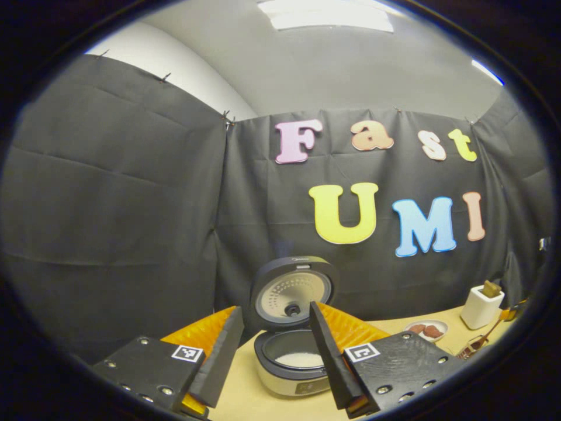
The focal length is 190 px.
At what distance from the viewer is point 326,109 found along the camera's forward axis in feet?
3.572

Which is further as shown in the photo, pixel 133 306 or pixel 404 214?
pixel 404 214

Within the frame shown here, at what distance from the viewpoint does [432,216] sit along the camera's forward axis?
0.731 meters

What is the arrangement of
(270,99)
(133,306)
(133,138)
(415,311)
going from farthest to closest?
(270,99) > (415,311) > (133,138) > (133,306)

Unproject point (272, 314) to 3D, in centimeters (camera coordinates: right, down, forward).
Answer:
(-1.9, 31.0, 42.0)

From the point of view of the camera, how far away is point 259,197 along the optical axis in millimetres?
1015

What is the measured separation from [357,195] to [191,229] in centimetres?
86.5

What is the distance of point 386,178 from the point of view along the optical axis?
857 mm

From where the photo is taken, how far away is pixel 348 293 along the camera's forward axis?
2.555 feet

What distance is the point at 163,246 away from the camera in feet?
2.287

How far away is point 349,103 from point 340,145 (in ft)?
7.112

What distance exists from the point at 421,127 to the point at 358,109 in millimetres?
463

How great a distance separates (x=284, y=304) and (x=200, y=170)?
908 millimetres

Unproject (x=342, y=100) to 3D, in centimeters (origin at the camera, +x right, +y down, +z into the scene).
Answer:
(97.5, -194.5, 232.9)

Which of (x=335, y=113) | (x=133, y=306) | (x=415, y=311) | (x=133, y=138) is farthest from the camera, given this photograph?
(x=335, y=113)

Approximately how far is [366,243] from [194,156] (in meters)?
1.049

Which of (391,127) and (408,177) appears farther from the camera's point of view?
(391,127)

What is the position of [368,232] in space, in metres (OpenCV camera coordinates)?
(0.420, 0.118, 0.814)

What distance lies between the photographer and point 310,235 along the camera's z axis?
889 millimetres

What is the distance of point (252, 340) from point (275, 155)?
3.569ft

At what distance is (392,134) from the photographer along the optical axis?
0.909 metres

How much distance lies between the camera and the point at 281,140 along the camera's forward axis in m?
1.093

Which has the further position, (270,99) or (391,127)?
(270,99)
